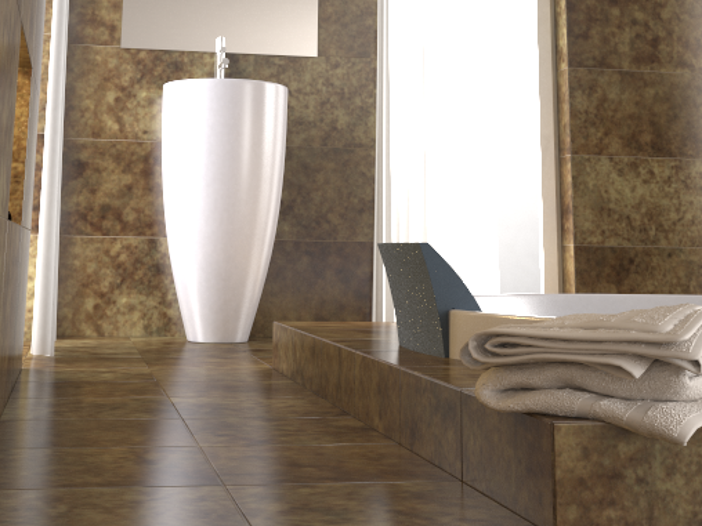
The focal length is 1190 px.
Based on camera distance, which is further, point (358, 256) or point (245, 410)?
point (358, 256)

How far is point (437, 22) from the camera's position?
15.5 feet

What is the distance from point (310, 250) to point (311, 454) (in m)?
2.70

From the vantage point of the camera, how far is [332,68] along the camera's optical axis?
15.3ft

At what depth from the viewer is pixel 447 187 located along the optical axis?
4734mm

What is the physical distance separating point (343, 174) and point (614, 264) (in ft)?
3.79

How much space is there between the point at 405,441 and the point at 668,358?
71 centimetres

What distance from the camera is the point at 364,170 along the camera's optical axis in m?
4.71

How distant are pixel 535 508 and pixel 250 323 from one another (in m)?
2.87

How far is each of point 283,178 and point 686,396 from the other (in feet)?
10.7

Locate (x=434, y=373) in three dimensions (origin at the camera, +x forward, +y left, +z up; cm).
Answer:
(201, -13, -17)

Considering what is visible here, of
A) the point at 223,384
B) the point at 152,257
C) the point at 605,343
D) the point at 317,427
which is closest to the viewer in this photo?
the point at 605,343

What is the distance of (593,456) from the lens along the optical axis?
1.47m

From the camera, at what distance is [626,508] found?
1.48 meters

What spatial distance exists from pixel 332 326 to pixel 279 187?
1.19 meters

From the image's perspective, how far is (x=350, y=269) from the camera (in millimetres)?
4695

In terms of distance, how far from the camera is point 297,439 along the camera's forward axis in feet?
7.00

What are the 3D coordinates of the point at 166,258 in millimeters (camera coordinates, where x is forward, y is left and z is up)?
(4538, 687, 19)

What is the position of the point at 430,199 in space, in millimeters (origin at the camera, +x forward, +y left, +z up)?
(4713, -308, 248)

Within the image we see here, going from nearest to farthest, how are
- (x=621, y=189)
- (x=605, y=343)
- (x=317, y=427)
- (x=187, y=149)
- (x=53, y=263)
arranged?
(x=605, y=343)
(x=317, y=427)
(x=53, y=263)
(x=187, y=149)
(x=621, y=189)

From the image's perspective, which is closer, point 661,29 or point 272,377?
point 272,377

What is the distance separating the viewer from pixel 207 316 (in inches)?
167
